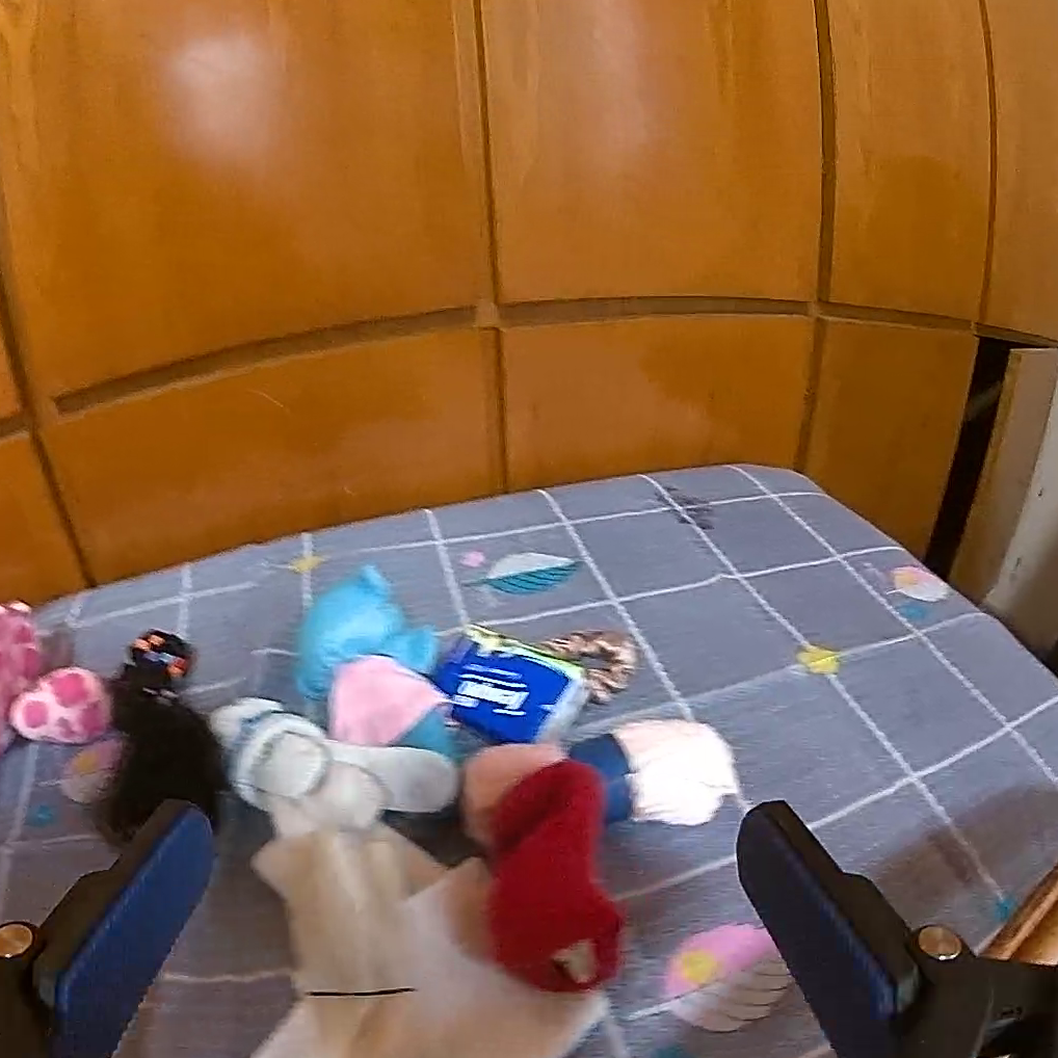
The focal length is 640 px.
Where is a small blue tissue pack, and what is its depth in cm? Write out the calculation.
Pixel: (509, 689)
Opposite edges: (436, 669), (578, 717)
Apparent span = √((578 − 436)² + (717 − 669)²) = 150 px
True span ≈ 8.0 cm
Distance from the camera = focal length × true span / apparent span = 640 × 8.0 / 150 = 34.1 cm
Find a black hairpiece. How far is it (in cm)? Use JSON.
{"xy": [156, 751], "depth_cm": 30.5}
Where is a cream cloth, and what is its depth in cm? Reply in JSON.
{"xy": [405, 971], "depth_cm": 20.0}
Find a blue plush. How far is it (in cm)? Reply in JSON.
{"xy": [353, 637], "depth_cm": 33.9}
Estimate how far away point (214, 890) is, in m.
0.27
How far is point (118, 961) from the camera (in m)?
0.07
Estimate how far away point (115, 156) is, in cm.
32.4
